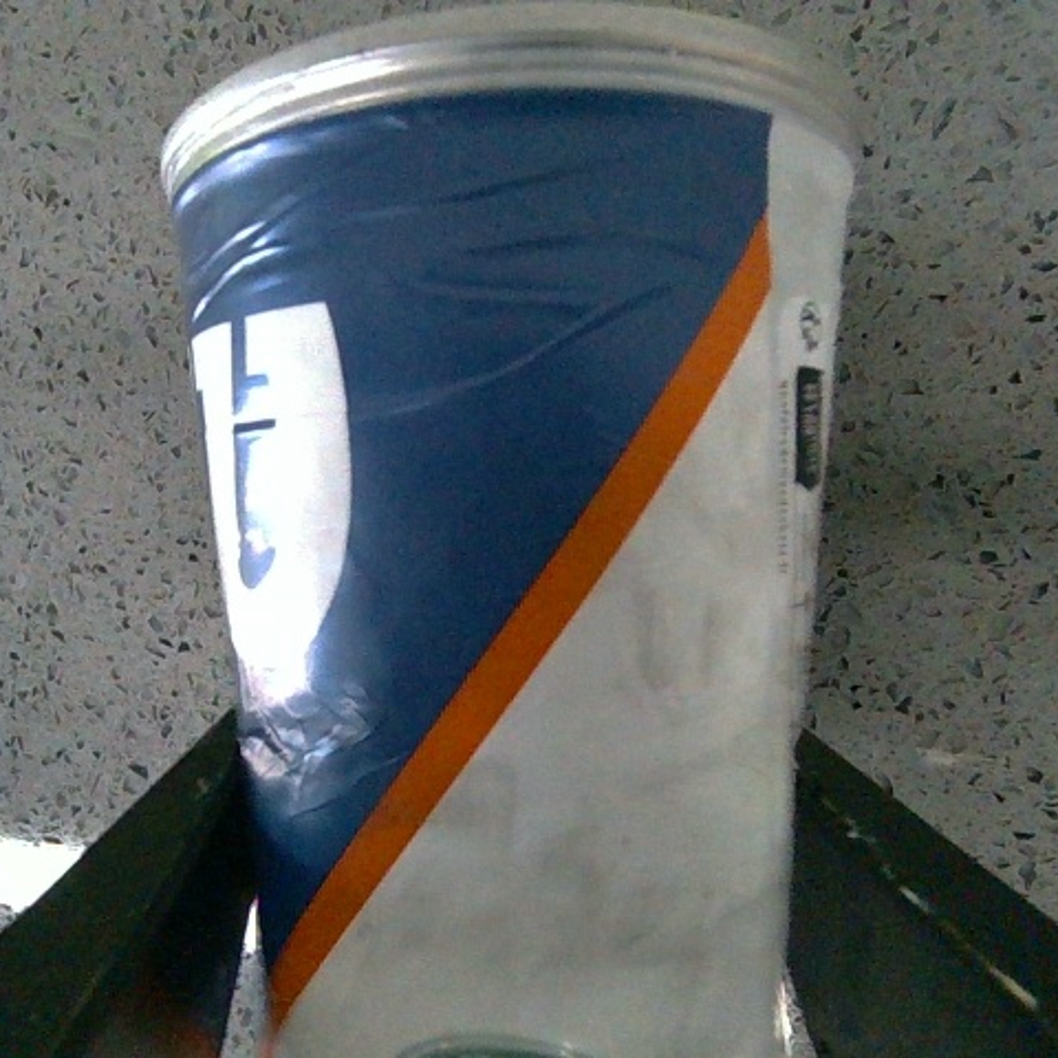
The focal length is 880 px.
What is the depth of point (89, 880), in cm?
7.0
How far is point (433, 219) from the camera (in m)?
0.068
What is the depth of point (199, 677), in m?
0.156
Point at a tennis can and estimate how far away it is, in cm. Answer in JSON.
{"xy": [527, 554], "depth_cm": 7.0}
